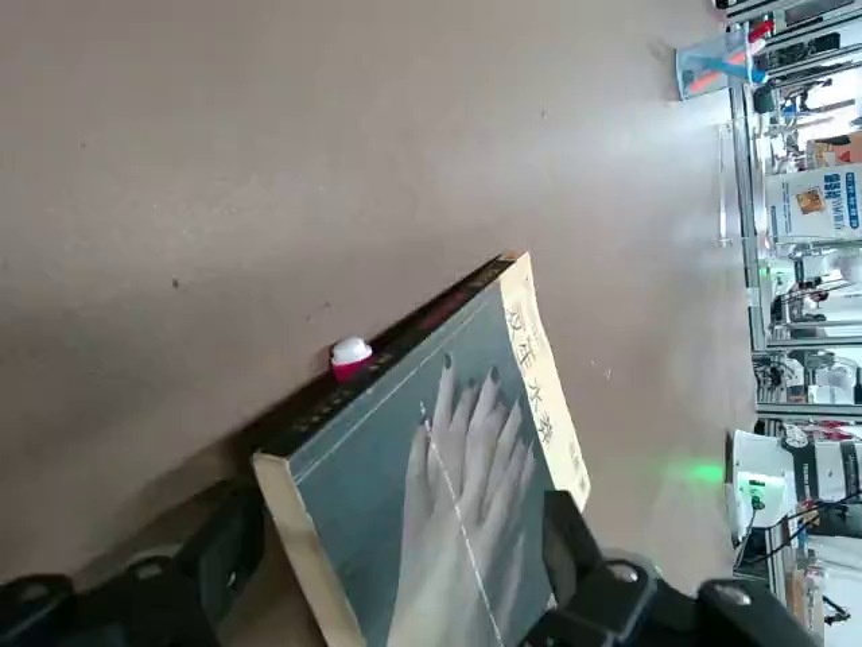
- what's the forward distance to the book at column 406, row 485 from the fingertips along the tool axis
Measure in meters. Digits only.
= 0.018
